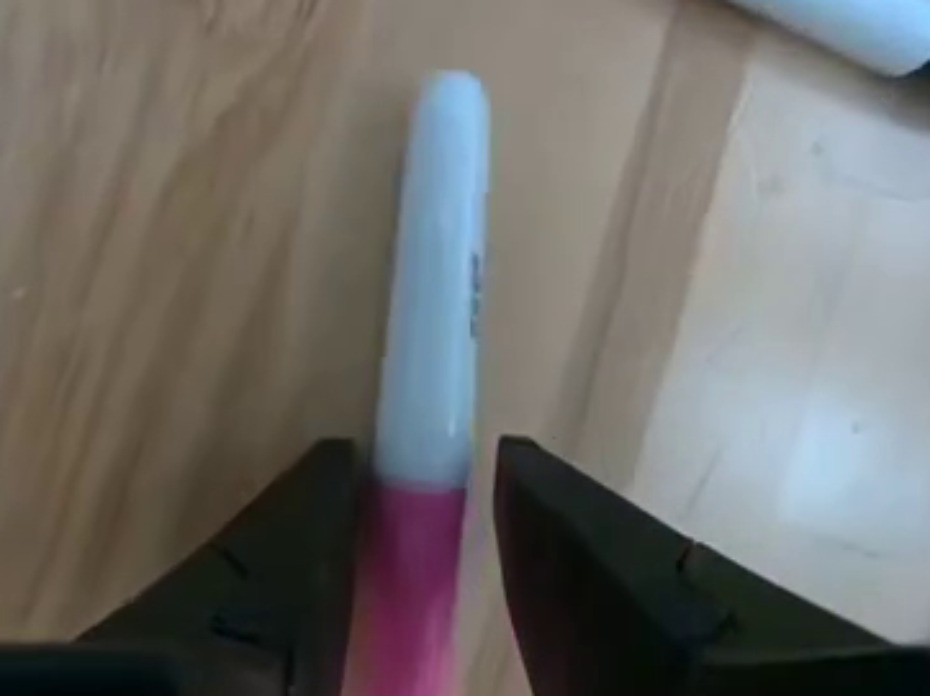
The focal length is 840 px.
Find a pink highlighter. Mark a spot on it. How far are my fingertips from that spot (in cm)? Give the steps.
Where the fingertips would meet: pixel (429, 480), depth ≈ 11.0 cm
Pink highlighter: pixel (430, 360), depth ≈ 9.1 cm
Forward = object depth − fingertip depth = 9.1 − 11.0 = -1.9 cm
Right of the fingertips ≈ -0.2 cm
Down from the fingertips ≈ -1.6 cm
Distance = √(forward² + right² + down²) = √((-1.9)² + (-0.2)² + (-1.6)²) = 2.5 cm
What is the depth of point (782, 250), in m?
0.11
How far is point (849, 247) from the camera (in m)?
0.11
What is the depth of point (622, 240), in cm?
10.4
